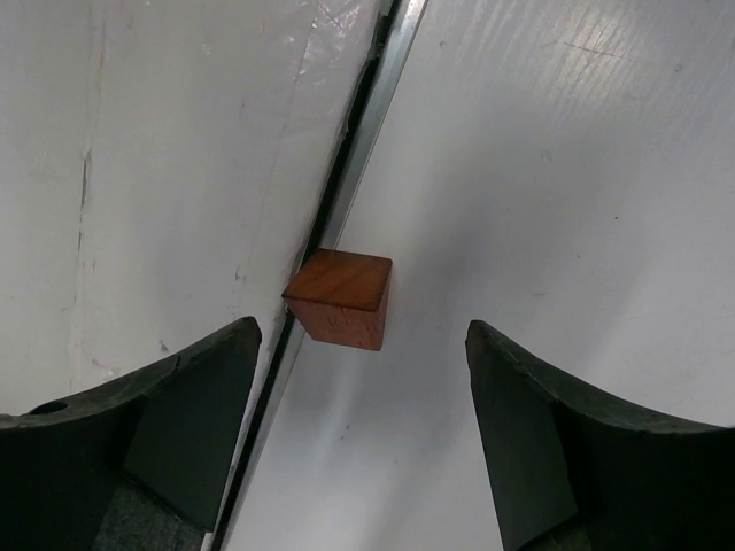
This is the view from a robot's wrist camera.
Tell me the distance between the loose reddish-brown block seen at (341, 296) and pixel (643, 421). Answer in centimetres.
About 9.0 centimetres.
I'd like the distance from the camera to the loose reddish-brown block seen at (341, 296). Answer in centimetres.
13.9 centimetres, roughly.
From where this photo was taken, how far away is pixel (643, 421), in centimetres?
The depth is 6.7 centimetres.
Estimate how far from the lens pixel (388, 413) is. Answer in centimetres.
Approximately 20.2 centimetres.
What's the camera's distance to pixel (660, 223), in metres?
It's 0.151 metres away.
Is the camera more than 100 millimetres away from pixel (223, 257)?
yes
